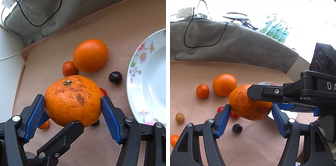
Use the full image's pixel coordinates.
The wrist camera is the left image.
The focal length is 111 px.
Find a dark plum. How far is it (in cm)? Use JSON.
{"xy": [115, 77], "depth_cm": 18.4}
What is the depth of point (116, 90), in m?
0.19
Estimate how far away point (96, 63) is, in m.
0.21
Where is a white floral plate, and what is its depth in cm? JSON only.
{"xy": [138, 70], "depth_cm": 15.3}
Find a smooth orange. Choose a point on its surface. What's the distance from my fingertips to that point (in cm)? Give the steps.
Where the fingertips would meet: pixel (72, 99), depth ~ 12.9 cm
Smooth orange: pixel (90, 55), depth ~ 20.1 cm
Forward = object depth - fingertip depth = 20.1 - 12.9 = 7.2 cm
Right of the fingertips ~ 3.4 cm
Down from the fingertips ~ -6.1 cm
Total distance = sqrt(forward**2 + right**2 + down**2) = sqrt(7.2**2 + 3.4**2 + (-6.1)**2) = 10.0 cm
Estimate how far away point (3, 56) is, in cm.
43.1
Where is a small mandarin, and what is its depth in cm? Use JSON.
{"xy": [69, 68], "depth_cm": 25.6}
